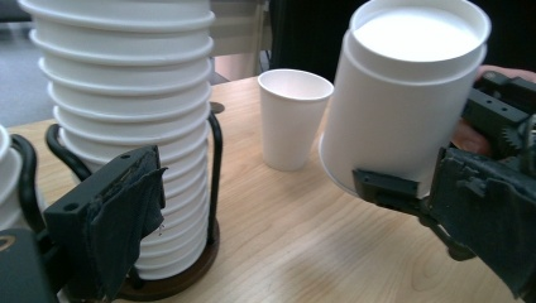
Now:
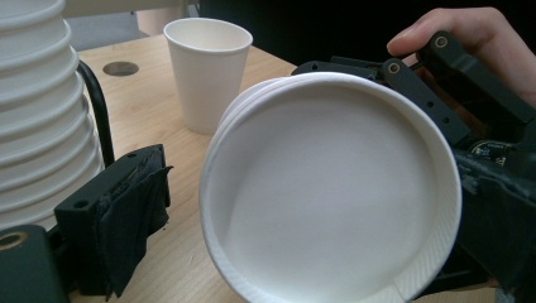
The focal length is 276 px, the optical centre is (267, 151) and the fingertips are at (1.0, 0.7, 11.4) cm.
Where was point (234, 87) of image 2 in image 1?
[313, 131]
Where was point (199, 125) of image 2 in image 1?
[278, 162]
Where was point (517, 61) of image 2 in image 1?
out of view
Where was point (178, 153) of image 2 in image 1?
[258, 186]
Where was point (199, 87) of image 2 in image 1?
[283, 129]
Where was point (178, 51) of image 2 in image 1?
[270, 98]
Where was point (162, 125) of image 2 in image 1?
[244, 159]
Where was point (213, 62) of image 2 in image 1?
[298, 108]
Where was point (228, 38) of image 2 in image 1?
[312, 88]
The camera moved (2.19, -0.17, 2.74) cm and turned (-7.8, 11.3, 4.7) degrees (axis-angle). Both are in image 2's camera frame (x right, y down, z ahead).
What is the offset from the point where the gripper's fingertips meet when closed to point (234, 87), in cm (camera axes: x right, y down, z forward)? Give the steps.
Match in image 1: (313, 131)
Lens distortion: small
With the camera's turn undone = (313, 131) rotated by (7.8, -11.3, -4.7) degrees = (255, 92)
Shift in x = 255 - 234 = 21 px
Pixels from centre = 255 - 267 = -12 px
Depth = (focal length * move right - pixels from centre * move ahead) / shift = (276 * 2.19 - (-12) * 2.74) / 21 = (604.44 - (-32.88)) / 21 = 637.32 / 21 = 30.3 cm
Right of the camera = (x - centre x) * depth / focal length = (234 - 267) * 30.3 / 276 = -3.6 cm
Down from the camera = (y - centre y) * depth / focal length = (87 - 151) * 30.3 / 276 = -7.0 cm
From the fingertips = (right, down, depth) - fingertips = (-3.6, -7.0, 30.3) - (1.0, 0.7, 11.4) = (-4.6, -7.7, 18.9) cm
Would closing now pinch that exact spot? no
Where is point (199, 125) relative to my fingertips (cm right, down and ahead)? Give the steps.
Match in image 1: (278, 162)
Lens distortion: small
With the camera's turn undone = (278, 162) rotated by (7.8, -11.3, -4.7) degrees = (222, 125)
Shift in x = 222 - 199 = 23 px
Pixels from centre = 222 - 267 = -45 px
Depth = (focal length * move right - pixels from centre * move ahead) / shift = (276 * 2.19 - (-45) * 2.74) / 23 = (604.44 - (-123.3)) / 23 = 727.74 / 23 = 31.6 cm
Right of the camera = (x - centre x) * depth / focal length = (199 - 267) * 31.6 / 276 = -7.8 cm
Down from the camera = (y - centre y) * depth / focal length = (125 - 151) * 31.6 / 276 = -3.0 cm
From the fingertips = (right, down, depth) - fingertips = (-7.8, -3.0, 31.6) - (1.0, 0.7, 11.4) = (-8.8, -3.7, 20.2) cm
Would closing now pinch that exact spot? no
